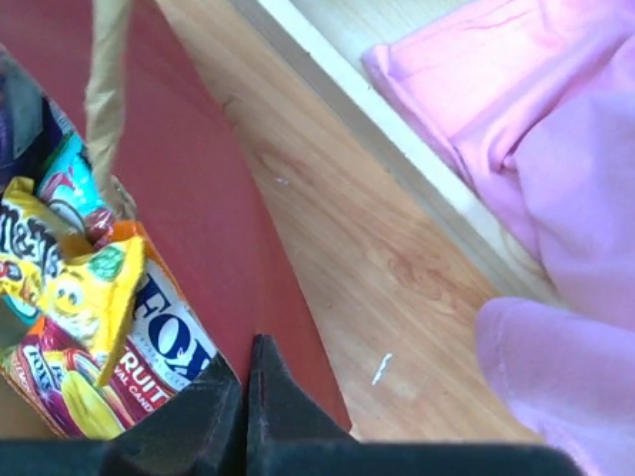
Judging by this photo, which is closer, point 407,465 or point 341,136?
point 407,465

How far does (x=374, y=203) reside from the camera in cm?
41.9

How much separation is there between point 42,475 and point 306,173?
391mm

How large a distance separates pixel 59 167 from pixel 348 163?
0.211 m

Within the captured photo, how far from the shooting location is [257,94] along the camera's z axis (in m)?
0.419

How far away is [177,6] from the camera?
16.49 inches

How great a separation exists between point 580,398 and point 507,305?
0.069 m

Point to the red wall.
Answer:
(201, 221)

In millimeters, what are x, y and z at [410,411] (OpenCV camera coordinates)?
(68, 128, 408)

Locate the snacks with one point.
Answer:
(80, 299)

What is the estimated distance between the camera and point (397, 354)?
41.1cm

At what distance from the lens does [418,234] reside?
0.420m

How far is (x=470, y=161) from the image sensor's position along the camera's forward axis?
388mm

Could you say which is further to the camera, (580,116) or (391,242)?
(391,242)

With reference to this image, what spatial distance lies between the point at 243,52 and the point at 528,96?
0.676ft

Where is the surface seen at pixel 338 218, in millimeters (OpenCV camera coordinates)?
(15, -14, 416)

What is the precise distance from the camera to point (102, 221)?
10.32 inches

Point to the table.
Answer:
[358, 257]

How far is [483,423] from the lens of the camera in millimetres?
411

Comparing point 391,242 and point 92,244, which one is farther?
point 391,242
